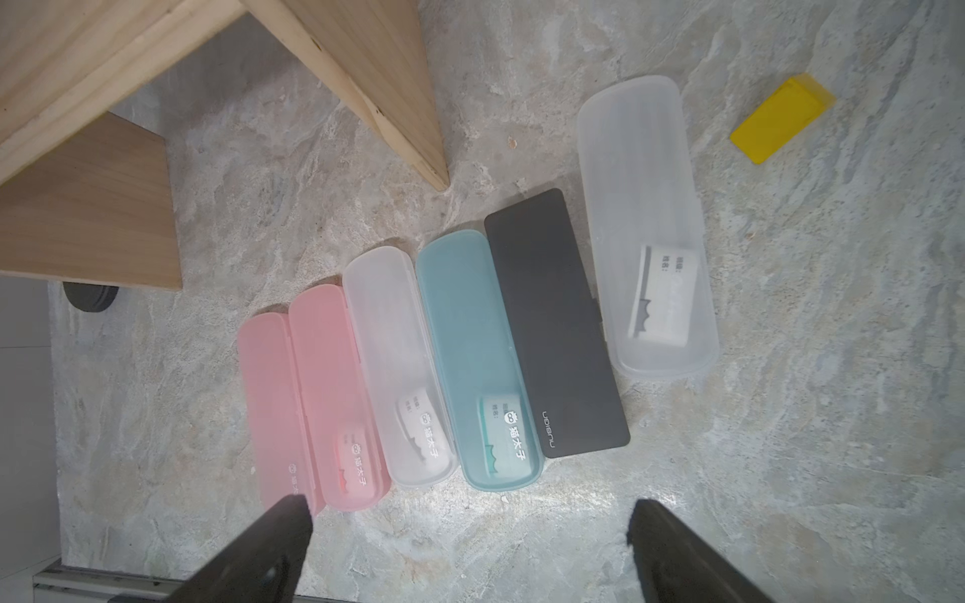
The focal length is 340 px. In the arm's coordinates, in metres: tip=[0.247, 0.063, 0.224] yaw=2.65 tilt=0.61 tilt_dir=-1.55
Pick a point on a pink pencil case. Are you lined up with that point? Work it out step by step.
Pink pencil case: at (350, 461)
Spot straight below the gripper: (546, 400)
Offset right in the picture ≈ -0.208 m
Offset up in the picture ≈ -0.074 m
Picture right, in the arm's axes = (cos(yaw), sin(yaw)) = (cos(2.65), sin(2.65)) = (-0.882, 0.472)
Picture up, in the arm's axes = (-sin(yaw), cos(yaw)) = (-0.472, -0.882)
Move = offset right × picture right + offset up × picture up = -0.208 × (-0.882, 0.472) + (-0.074) × (-0.472, -0.882) = (0.218, -0.033) m
Target = tip + move = (0.247, 0.063) + (0.218, -0.033) = (0.465, 0.030) m
Length of the move = √(0.218² + (-0.033)²) = 0.220 m
Lined up (within 0.02 m)? 0.220 ≥ 0.02, so no
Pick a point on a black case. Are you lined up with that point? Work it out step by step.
Black case: at (551, 306)
Spot straight below the gripper: (546, 400)
Offset right in the picture ≈ 0.005 m
Offset up in the picture ≈ 0.072 m
Picture right, in the arm's axes = (cos(yaw), sin(yaw)) = (cos(2.65), sin(2.65)) = (-0.882, 0.472)
Picture up, in the arm's axes = (-sin(yaw), cos(yaw)) = (-0.472, -0.882)
Move = offset right × picture right + offset up × picture up = 0.005 × (-0.882, 0.472) + 0.072 × (-0.472, -0.882) = (-0.038, -0.061) m
Target = tip + move = (0.247, 0.063) + (-0.038, -0.061) = (0.209, 0.002) m
Length of the move = √((-0.038)² + (-0.061)²) = 0.072 m
Lined up (within 0.02 m)? 0.072 ≥ 0.02, so no
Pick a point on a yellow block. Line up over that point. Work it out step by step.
Yellow block: at (799, 101)
Spot straight below the gripper: (546, 400)
Offset right in the picture ≈ 0.166 m
Offset up in the picture ≈ 0.193 m
Picture right, in the arm's axes = (cos(yaw), sin(yaw)) = (cos(2.65), sin(2.65)) = (-0.882, 0.472)
Picture up, in the arm's axes = (-sin(yaw), cos(yaw)) = (-0.472, -0.882)
Move = offset right × picture right + offset up × picture up = 0.166 × (-0.882, 0.472) + 0.193 × (-0.472, -0.882) = (-0.238, -0.092) m
Target = tip + move = (0.247, 0.063) + (-0.238, -0.092) = (0.009, -0.029) m
Length of the move = √((-0.238)² + (-0.092)²) = 0.255 m
Lined up already (within 0.02 m)? 0.255 ≥ 0.02, so no
